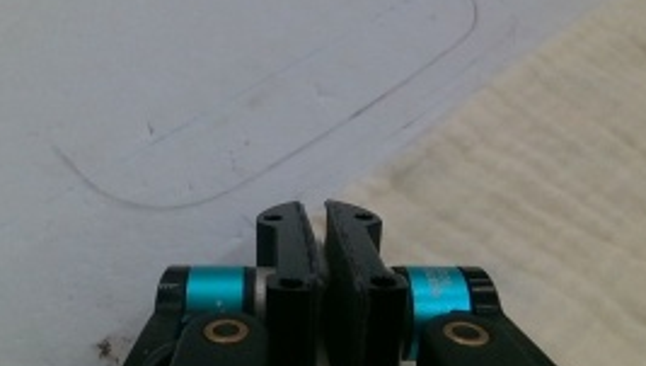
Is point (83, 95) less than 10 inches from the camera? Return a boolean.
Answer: true
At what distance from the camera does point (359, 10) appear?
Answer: 7.0 inches
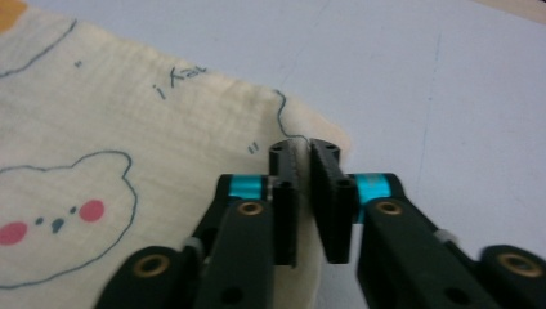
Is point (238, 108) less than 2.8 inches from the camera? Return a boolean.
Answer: false
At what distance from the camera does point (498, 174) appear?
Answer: 5.0 inches
